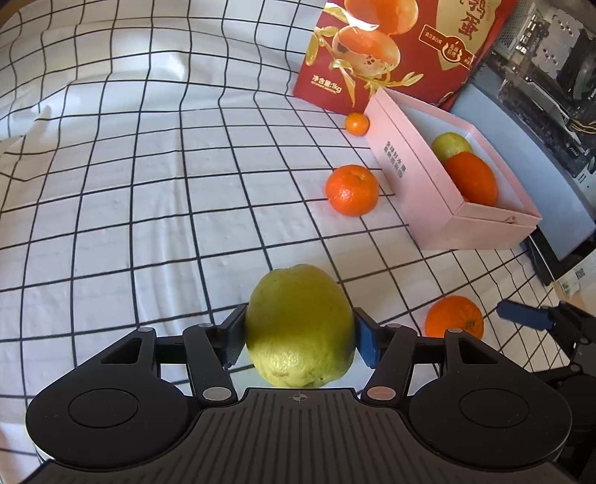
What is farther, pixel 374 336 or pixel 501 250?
pixel 501 250

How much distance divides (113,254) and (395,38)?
367 millimetres

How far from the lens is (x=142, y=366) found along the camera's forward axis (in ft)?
0.21

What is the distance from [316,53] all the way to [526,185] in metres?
0.35

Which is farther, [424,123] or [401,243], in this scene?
[424,123]

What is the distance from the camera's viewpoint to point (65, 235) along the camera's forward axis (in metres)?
0.15

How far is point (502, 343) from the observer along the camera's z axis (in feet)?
0.69

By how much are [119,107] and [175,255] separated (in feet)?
0.62

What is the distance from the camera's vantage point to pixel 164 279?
0.540ft

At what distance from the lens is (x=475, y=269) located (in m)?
0.26

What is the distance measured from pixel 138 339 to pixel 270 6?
15.27 inches

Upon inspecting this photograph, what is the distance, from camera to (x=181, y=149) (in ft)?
0.77

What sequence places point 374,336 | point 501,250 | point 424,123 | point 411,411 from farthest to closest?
point 424,123, point 501,250, point 374,336, point 411,411

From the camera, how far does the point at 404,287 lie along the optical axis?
0.707 feet

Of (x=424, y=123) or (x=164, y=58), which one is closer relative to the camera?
(x=164, y=58)

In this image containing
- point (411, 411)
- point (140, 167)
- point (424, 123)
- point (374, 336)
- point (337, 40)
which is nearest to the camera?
point (411, 411)

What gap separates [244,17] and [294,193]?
0.857 ft

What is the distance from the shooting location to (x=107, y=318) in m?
0.14

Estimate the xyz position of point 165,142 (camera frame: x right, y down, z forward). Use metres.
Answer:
(-0.128, -0.099, 0.234)

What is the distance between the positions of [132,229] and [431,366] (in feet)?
0.79

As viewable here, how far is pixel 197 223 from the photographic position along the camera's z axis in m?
0.20

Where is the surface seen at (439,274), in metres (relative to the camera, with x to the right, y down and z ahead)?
(0.131, 0.027, 0.235)

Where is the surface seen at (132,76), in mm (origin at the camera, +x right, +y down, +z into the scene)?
(-176, -179, 216)
